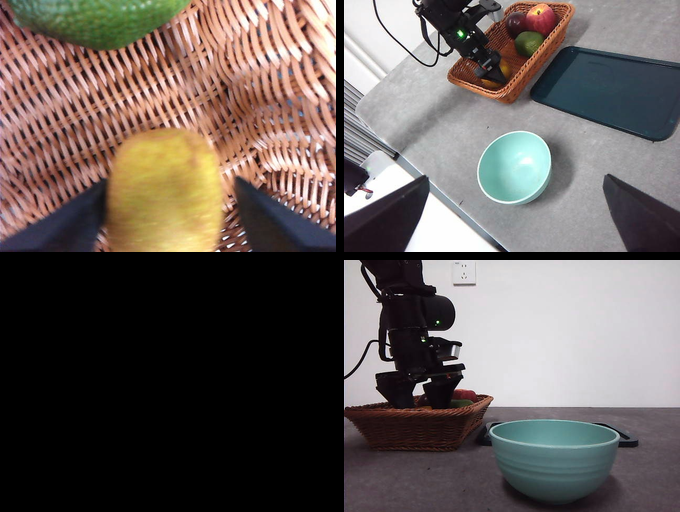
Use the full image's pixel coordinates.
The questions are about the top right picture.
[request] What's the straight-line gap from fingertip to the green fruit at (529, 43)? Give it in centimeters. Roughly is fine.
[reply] About 45 centimeters from the green fruit at (529, 43).
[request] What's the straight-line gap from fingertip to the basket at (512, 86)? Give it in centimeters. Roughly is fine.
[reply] About 35 centimeters from the basket at (512, 86).
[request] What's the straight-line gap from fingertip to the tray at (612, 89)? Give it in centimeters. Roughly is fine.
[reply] About 38 centimeters from the tray at (612, 89).
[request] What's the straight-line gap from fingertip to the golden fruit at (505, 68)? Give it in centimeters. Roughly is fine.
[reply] About 42 centimeters from the golden fruit at (505, 68).
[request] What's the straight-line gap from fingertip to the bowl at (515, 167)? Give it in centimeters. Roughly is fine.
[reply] About 30 centimeters from the bowl at (515, 167).
